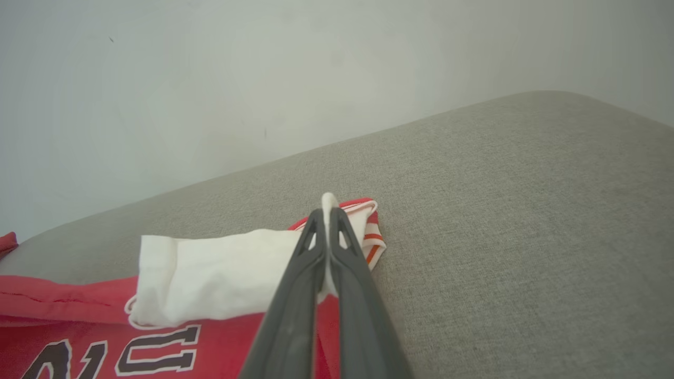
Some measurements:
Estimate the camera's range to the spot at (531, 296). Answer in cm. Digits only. 13.5
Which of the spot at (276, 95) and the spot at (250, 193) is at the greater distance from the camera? spot at (276, 95)
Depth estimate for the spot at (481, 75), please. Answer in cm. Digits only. 46.7
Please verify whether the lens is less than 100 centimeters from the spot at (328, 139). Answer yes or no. yes
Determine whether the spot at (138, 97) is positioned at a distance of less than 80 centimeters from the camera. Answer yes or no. yes
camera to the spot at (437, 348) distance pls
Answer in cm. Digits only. 12.9
